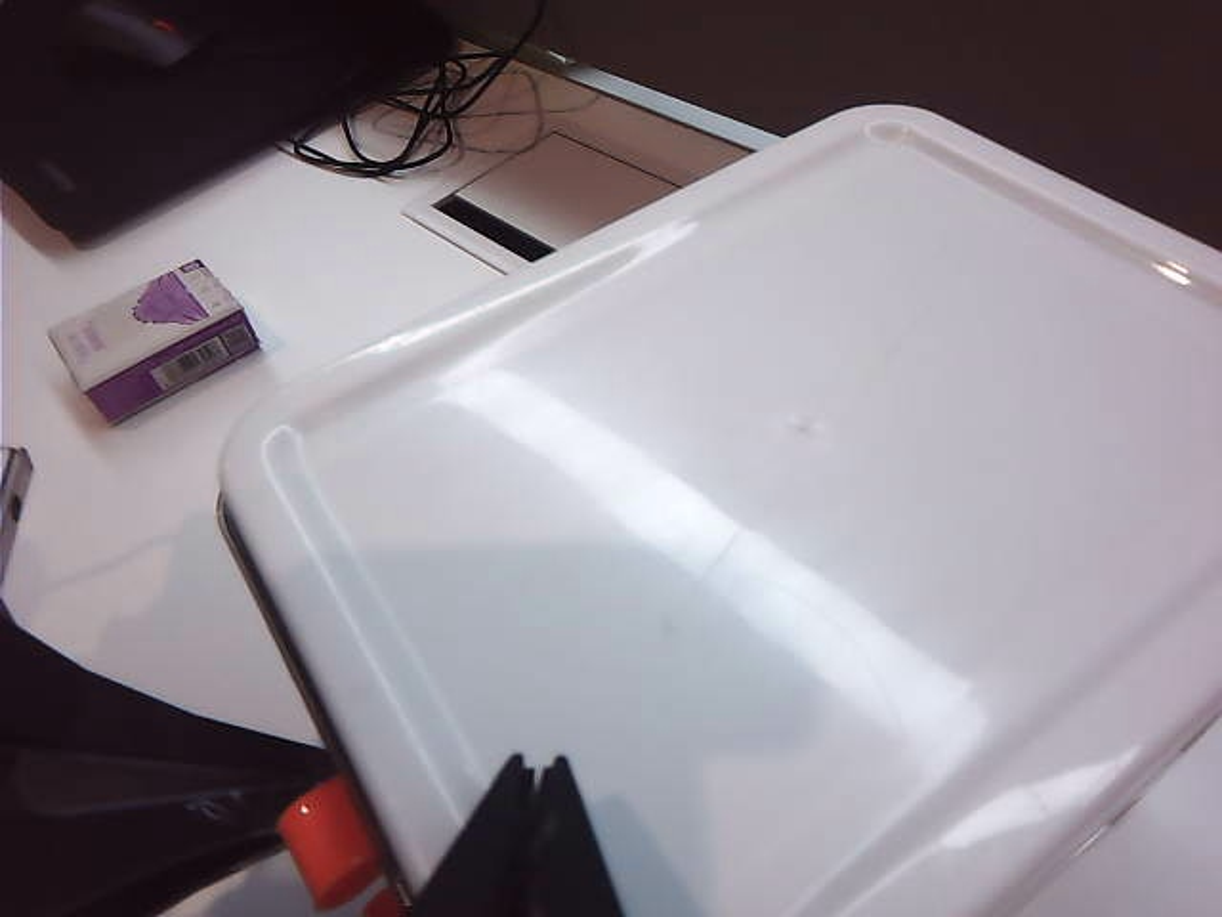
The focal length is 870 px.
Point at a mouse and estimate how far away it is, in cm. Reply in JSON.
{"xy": [155, 33], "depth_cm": 56.5}
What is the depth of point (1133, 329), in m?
0.15
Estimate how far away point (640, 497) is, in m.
0.14
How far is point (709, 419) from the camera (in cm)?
14.4
